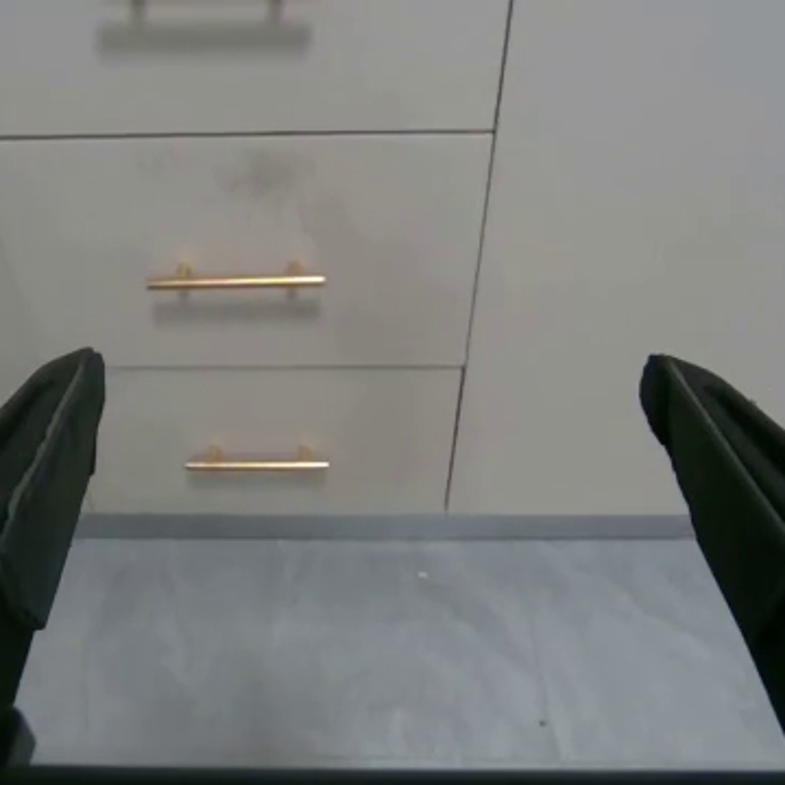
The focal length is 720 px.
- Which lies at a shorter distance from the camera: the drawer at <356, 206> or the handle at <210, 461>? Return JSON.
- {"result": "drawer"}
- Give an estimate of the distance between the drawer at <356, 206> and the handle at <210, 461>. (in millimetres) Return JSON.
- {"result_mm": 337}
